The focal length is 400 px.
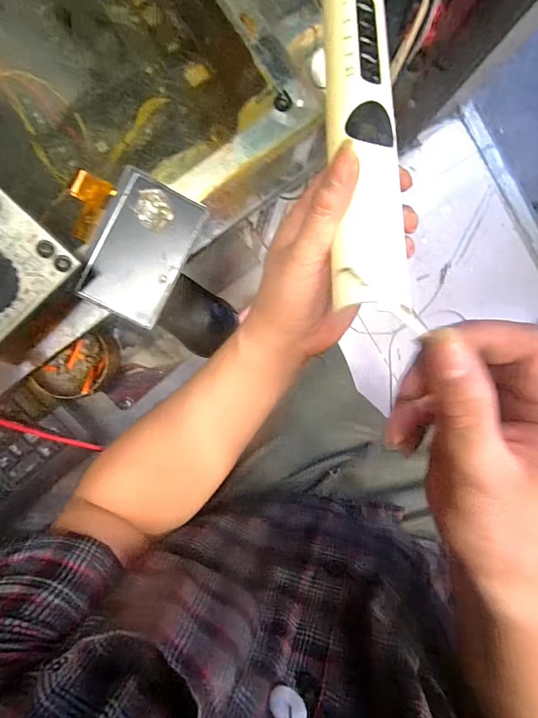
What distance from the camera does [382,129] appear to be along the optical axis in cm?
26.0

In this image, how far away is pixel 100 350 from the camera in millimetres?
421

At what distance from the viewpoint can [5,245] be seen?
24.8cm

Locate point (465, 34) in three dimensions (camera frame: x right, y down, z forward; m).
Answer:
(0.394, -0.650, 0.802)

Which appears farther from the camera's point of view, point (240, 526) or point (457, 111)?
point (457, 111)

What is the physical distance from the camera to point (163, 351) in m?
0.429

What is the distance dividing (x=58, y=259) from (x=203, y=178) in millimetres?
126

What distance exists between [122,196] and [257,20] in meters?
0.182

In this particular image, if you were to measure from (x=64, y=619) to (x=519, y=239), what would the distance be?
1450mm

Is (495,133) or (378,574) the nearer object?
(378,574)

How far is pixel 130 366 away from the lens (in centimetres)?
43.0

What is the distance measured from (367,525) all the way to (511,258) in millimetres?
1164

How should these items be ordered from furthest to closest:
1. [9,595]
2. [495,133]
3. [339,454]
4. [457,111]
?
[495,133] > [457,111] > [339,454] > [9,595]

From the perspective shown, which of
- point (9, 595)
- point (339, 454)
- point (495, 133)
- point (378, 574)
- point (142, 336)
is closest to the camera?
point (9, 595)

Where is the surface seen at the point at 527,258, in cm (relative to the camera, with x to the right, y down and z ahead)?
(80.7, -31.4, 125.1)

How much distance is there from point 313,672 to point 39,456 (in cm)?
31.9

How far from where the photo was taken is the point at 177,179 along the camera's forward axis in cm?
31.2

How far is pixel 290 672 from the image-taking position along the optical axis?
10.54 inches

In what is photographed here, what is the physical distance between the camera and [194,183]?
1.027ft

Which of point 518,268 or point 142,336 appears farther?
point 518,268

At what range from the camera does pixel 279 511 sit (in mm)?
422

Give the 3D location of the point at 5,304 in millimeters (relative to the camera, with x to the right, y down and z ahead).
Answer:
(-172, -36, 261)

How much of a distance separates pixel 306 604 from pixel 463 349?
0.260m
